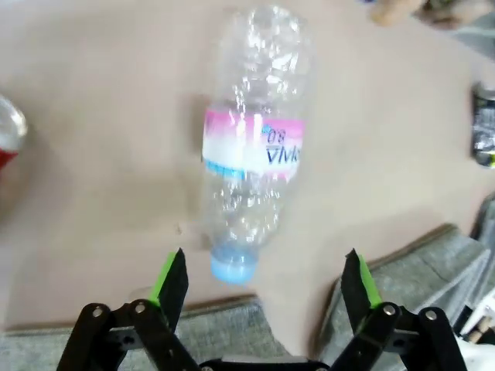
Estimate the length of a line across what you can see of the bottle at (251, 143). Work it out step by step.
Physical span ≈ 5.5 cm
Edge pixels: (202, 137), (300, 150)
Span in pixels = sqrt((300 - 202)^2 + (150 - 137)^2) = 99 px
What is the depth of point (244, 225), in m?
0.168
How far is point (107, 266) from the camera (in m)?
0.187
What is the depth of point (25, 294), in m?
0.166
